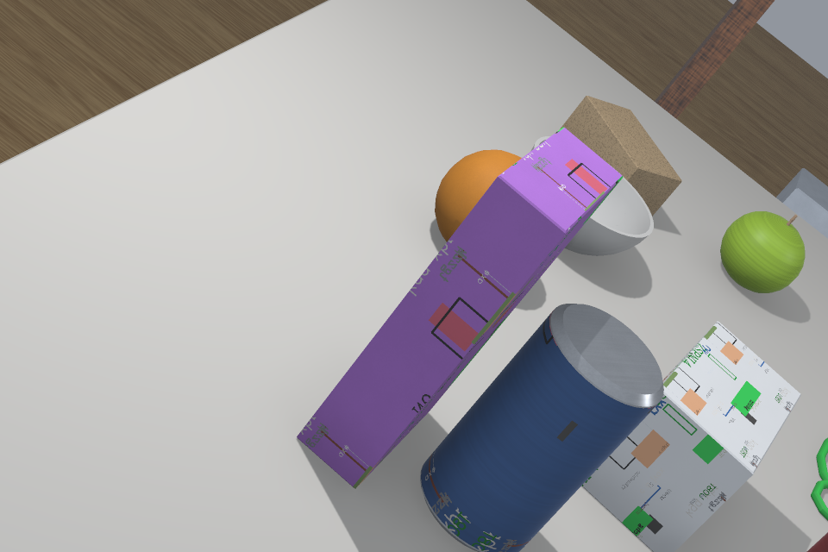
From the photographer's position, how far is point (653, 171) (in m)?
1.13

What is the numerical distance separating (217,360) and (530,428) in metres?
0.16

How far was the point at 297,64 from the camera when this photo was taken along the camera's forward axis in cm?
102.5

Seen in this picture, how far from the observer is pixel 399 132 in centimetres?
103.8

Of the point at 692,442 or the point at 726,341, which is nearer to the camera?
the point at 692,442

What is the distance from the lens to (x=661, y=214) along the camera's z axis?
1200 millimetres

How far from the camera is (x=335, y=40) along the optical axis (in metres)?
1.09

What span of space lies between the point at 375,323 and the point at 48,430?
0.821 ft

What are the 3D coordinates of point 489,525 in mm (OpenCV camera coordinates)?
(37, 121, 721)

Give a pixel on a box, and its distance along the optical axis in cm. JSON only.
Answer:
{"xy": [459, 303], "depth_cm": 66.5}

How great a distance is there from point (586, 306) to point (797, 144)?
3.89 m

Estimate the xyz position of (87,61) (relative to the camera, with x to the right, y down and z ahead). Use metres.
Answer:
(-0.546, -0.358, 2.481)

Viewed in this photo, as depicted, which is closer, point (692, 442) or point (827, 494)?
point (692, 442)

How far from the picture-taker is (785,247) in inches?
45.13

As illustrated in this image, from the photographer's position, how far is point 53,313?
688mm

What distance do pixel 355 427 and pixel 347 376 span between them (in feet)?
0.09

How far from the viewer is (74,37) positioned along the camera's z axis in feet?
8.25

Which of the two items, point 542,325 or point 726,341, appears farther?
point 726,341
